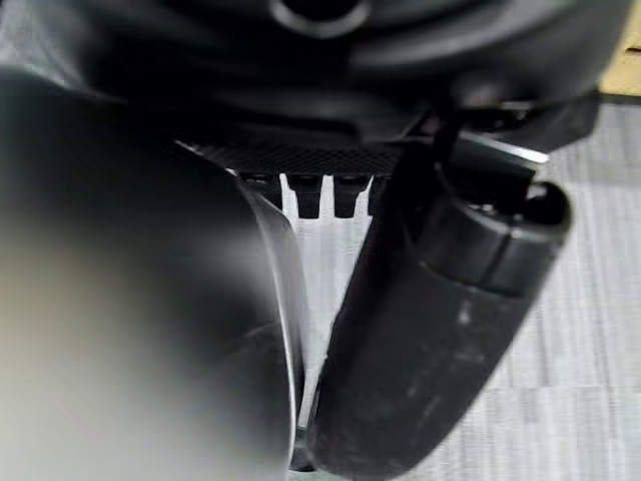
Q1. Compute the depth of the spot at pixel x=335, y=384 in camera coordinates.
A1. About 2.5in

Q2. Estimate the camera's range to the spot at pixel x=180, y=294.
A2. About 2.7in

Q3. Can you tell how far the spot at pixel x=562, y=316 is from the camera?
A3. About 25.0in

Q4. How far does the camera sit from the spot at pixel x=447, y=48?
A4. About 1.7in

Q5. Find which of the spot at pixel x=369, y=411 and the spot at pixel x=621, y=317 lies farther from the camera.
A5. The spot at pixel x=621, y=317

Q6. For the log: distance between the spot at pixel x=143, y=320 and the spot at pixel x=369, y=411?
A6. About 1.9in

